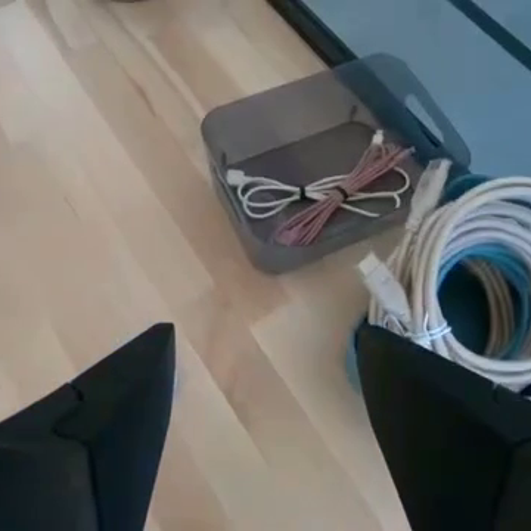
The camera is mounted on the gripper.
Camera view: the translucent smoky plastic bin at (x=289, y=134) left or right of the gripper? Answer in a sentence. To center on the translucent smoky plastic bin at (x=289, y=134), the arm must translate right.
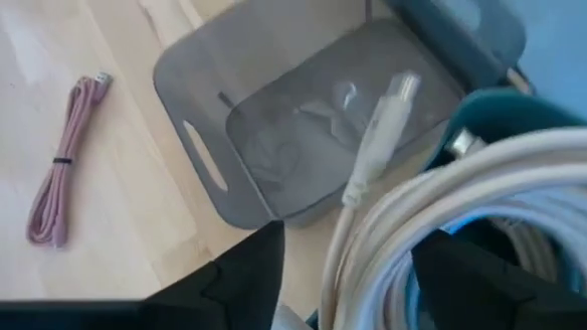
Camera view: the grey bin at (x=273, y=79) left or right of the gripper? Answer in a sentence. To center on the grey bin at (x=273, y=79), the arm must translate left.
